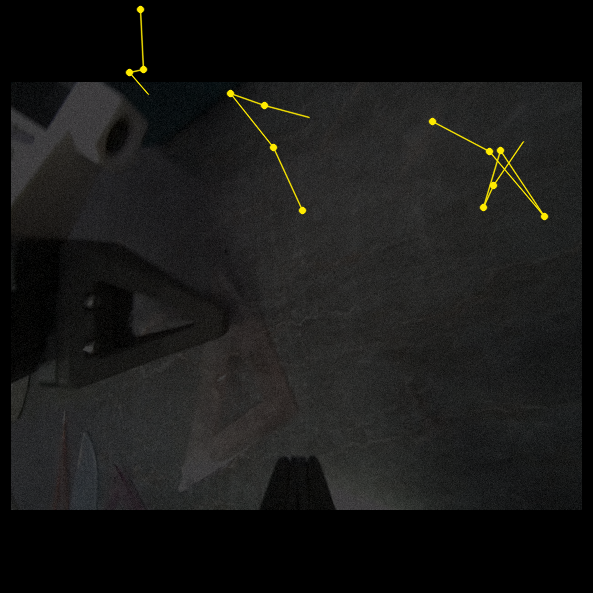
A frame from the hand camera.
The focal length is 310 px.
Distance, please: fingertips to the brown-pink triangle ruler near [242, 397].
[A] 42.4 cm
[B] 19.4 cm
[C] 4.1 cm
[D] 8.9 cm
[D] 8.9 cm
